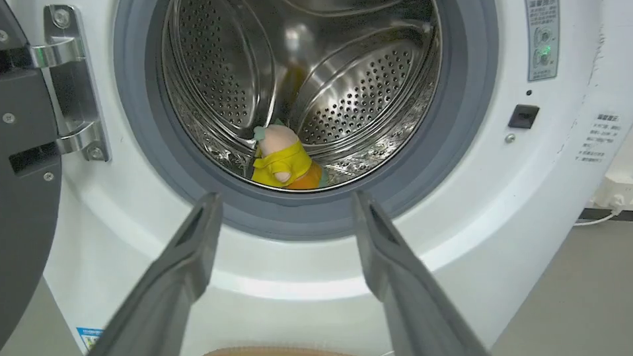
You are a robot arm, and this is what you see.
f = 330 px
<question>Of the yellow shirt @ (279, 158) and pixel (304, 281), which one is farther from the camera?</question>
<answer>the yellow shirt @ (279, 158)</answer>
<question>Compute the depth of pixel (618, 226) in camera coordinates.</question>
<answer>1.027 m</answer>
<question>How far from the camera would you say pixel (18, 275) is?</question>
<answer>0.251 m</answer>
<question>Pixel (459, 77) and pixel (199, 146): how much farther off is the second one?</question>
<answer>0.088 m</answer>
